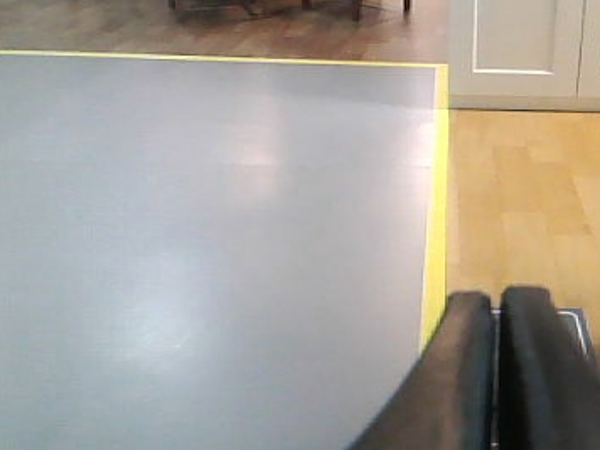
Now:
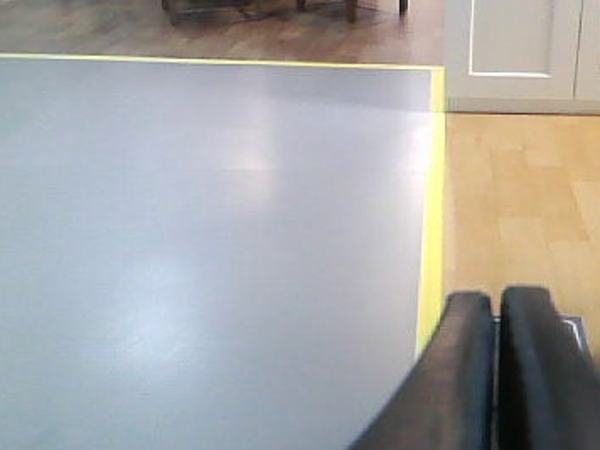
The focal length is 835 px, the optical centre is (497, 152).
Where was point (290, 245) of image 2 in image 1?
[296, 239]
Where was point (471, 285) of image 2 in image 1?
[472, 281]
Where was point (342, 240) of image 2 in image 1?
[347, 234]
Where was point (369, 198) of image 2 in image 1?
[374, 193]
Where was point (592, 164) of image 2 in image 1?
[594, 160]
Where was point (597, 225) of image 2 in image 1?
[599, 220]
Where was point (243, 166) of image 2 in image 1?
[249, 161]
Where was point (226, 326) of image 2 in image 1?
[233, 317]
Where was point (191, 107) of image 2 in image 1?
[197, 103]
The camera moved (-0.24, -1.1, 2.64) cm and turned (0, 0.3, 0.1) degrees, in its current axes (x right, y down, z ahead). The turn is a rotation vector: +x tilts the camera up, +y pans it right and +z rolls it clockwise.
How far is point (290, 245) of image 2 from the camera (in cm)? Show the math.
Match in image 1: (296, 239)
Lens distortion: small
Corrected for the turn = (296, 239) rotated by (0, -0.3, -0.1) degrees = (292, 239)
Parallax in y = 239 - 245 = -6 px, too small to triangulate
Estimated depth ≈ 222.4 cm
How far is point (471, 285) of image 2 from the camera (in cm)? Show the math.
Match in image 1: (472, 281)
Lens distortion: small
Corrected for the turn = (472, 281) rotated by (0, -0.3, -0.1) degrees = (468, 281)
Parallax in y = 281 - 285 = -4 px, too small to triangulate
Estimated depth ≈ 206.7 cm
